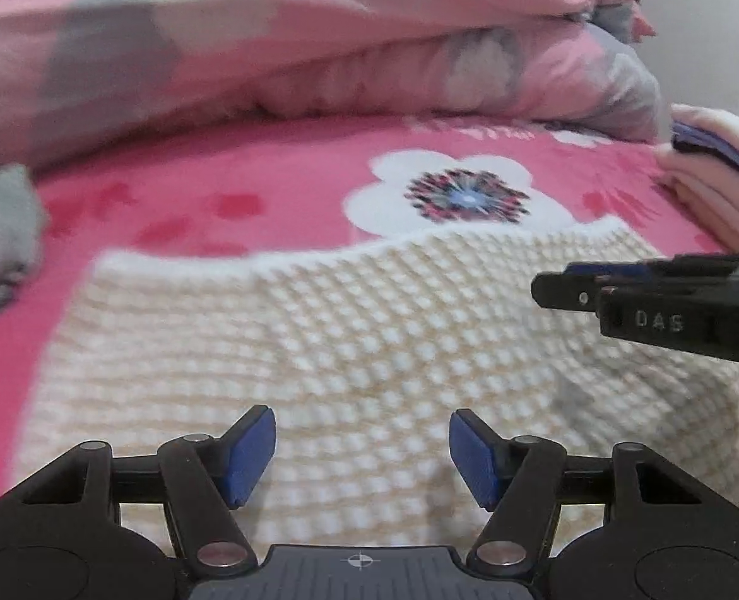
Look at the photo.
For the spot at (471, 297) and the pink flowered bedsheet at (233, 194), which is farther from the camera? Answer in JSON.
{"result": "pink flowered bedsheet at (233, 194)"}

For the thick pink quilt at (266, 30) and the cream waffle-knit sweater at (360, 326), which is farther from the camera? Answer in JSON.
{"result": "thick pink quilt"}

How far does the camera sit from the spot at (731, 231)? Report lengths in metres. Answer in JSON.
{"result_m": 0.483}

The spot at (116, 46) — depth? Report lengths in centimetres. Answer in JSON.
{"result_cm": 36.7}

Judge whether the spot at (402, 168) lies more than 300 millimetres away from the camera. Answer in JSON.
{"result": true}

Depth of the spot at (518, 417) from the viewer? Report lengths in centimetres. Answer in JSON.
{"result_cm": 19.9}

